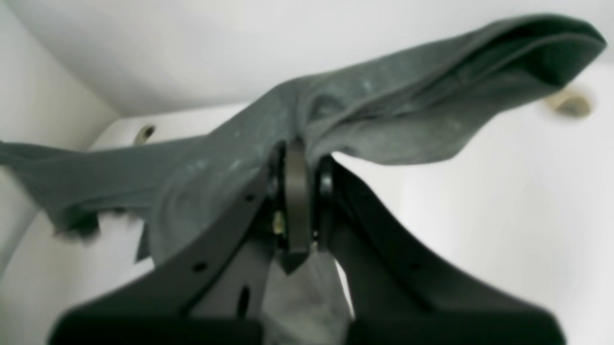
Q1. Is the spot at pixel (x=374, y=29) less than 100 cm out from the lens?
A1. yes

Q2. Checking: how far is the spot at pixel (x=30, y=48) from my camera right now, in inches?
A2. 26.1 in

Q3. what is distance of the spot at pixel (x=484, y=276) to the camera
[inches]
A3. 12.1 in

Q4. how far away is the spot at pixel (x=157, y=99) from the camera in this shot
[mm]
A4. 723 mm

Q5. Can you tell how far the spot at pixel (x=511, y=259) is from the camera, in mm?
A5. 309 mm

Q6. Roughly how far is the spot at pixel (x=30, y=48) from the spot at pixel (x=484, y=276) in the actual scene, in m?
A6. 1.083 m

